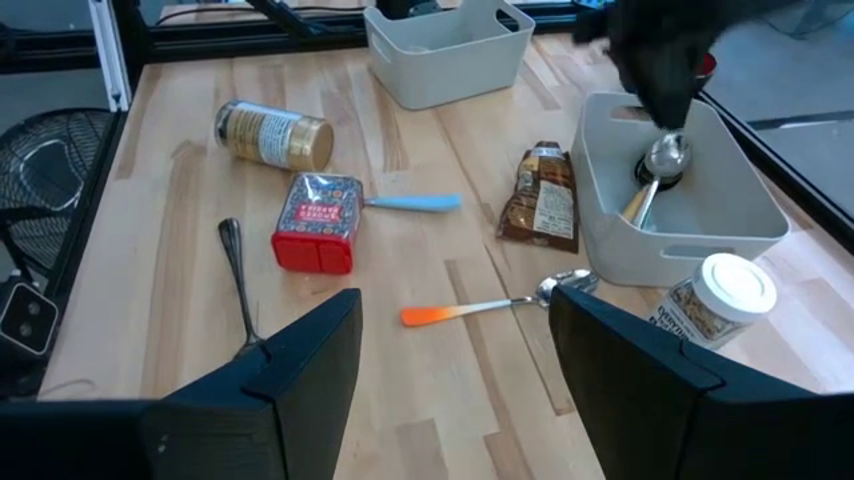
I wonder which is closer to the gripper fingertips, the brown snack packet at (543, 198) or the white-lidded seasoning jar at (706, 300).
Answer:
The white-lidded seasoning jar
